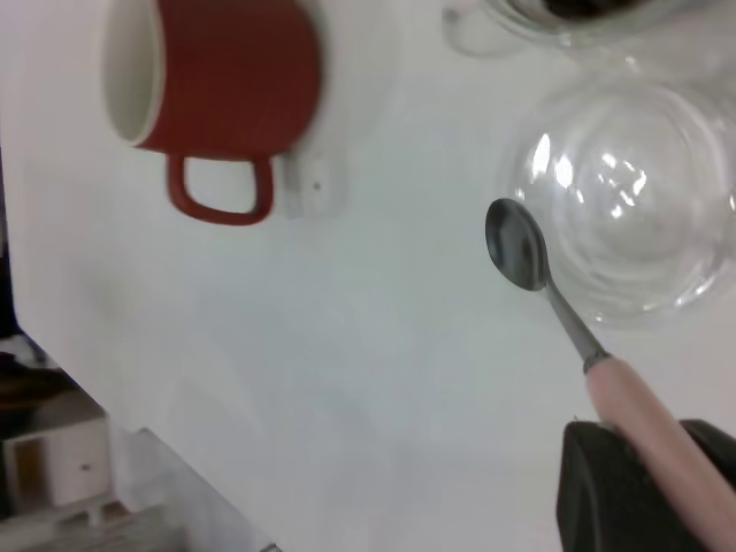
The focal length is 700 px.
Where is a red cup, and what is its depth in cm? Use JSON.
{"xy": [211, 79], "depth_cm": 31.7}
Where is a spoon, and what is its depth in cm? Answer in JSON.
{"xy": [698, 493], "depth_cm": 11.1}
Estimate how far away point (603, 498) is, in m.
0.098
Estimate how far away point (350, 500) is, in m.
0.387
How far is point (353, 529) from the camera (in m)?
0.388
